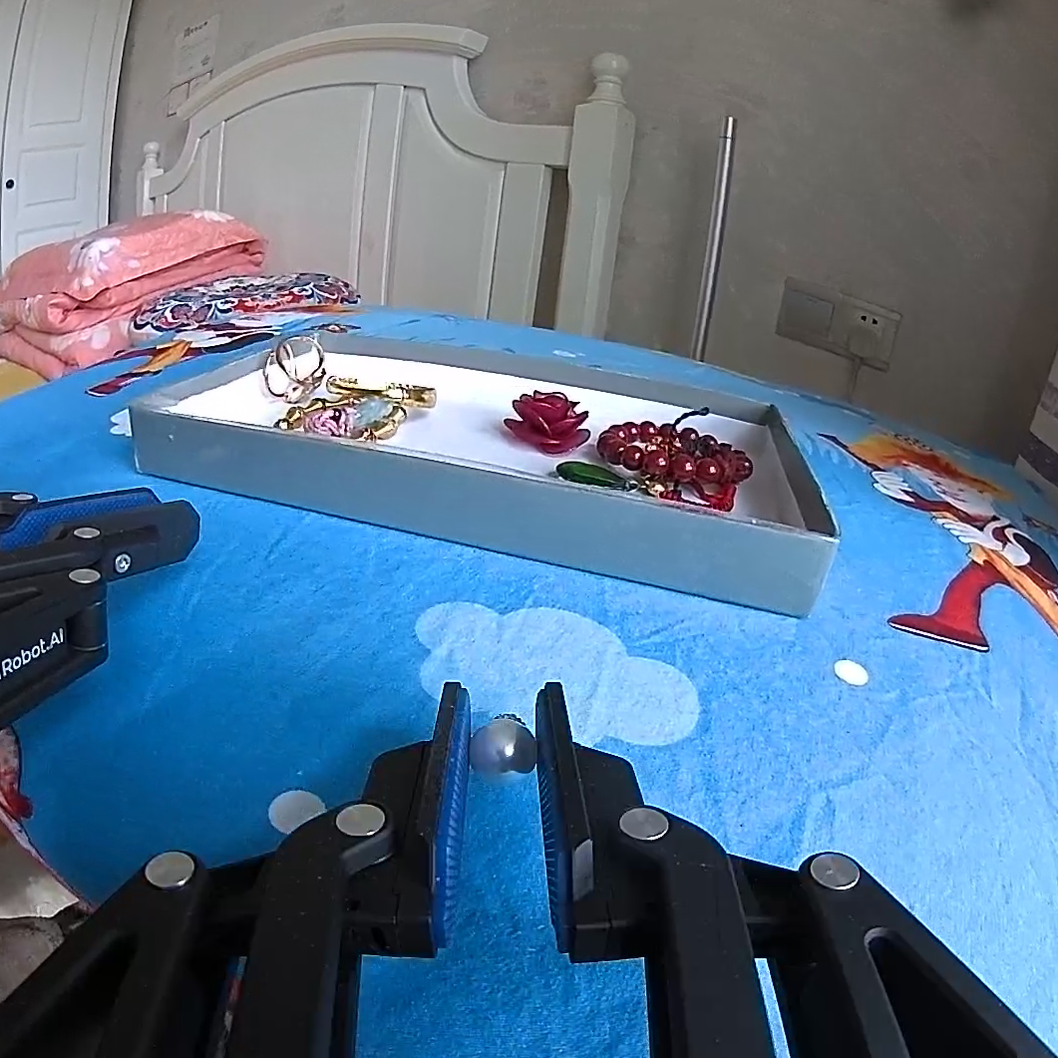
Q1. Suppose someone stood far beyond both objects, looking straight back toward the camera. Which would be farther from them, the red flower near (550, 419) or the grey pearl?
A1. the grey pearl

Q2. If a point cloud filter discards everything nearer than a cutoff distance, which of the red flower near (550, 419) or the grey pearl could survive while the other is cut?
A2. the red flower

